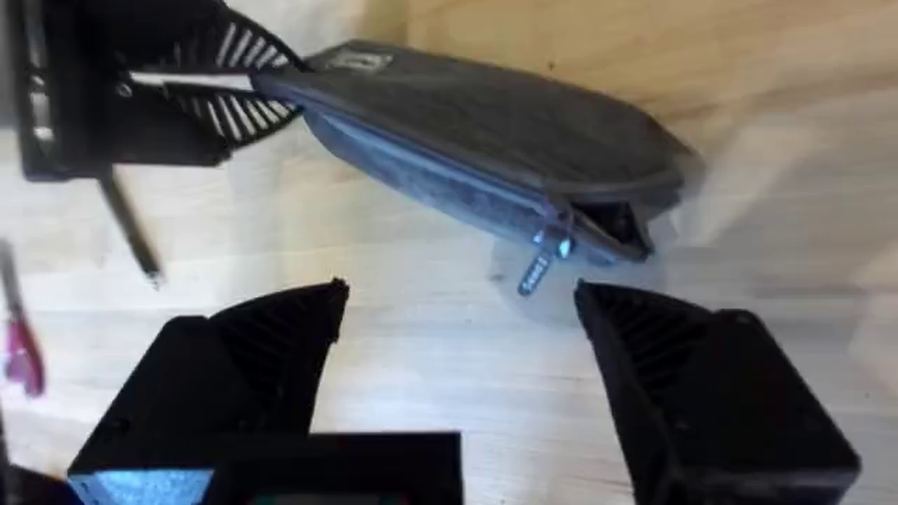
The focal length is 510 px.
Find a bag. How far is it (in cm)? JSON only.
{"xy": [477, 128], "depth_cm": 22.1}
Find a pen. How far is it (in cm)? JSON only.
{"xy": [131, 232], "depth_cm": 51.0}
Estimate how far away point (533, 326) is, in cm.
31.0
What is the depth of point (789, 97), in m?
0.23
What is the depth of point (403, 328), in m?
0.36
